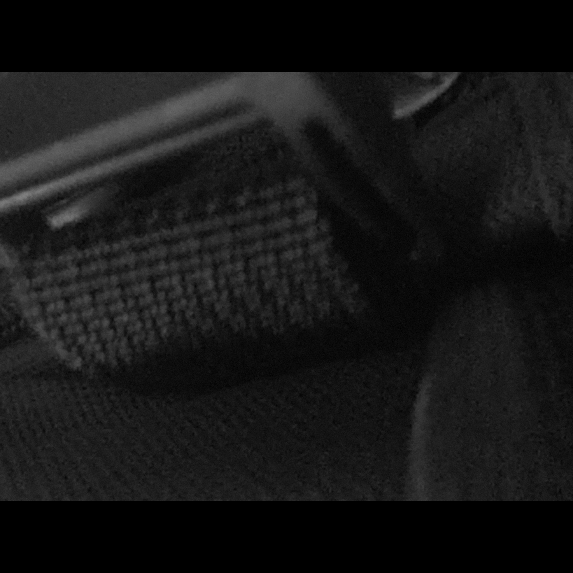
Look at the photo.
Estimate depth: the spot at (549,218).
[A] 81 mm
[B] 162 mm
[A] 81 mm
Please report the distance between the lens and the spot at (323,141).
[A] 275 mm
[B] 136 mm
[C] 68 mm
[C] 68 mm
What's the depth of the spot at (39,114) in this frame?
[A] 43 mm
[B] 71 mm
[B] 71 mm
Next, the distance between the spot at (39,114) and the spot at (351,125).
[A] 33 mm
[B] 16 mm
[A] 33 mm
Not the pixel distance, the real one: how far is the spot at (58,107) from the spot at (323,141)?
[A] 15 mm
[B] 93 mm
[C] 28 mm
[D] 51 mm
[C] 28 mm
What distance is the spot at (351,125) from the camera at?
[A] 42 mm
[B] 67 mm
[B] 67 mm
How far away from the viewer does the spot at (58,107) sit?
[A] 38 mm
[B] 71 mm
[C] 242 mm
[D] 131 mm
[B] 71 mm
